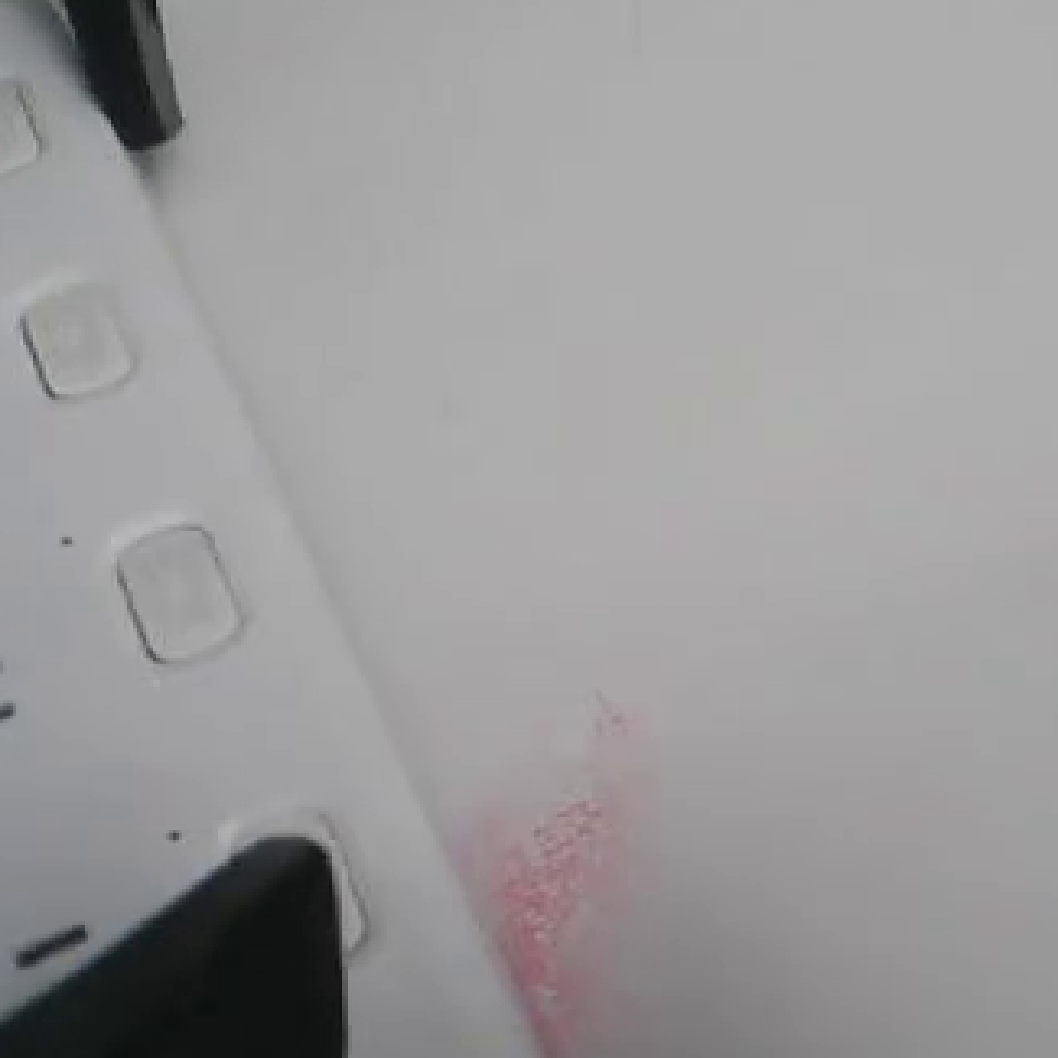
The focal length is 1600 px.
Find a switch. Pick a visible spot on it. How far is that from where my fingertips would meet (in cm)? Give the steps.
Where the fingertips would meet: pixel (731, 1046), depth ~ 12.0 cm
Switch: pixel (187, 616), depth ~ 19.5 cm
Forward = object depth - fingertip depth = 19.5 - 12.0 = 7.5 cm
Right of the fingertips ~ -6.5 cm
Down from the fingertips ~ -3.1 cm
Straight-line distance = sqrt(forward**2 + right**2 + down**2) = sqrt(7.5**2 + (-6.5)**2 + (-3.1)**2) = 10.4 cm
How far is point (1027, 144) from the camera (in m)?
0.259
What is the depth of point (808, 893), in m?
0.204
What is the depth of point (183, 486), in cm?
20.4
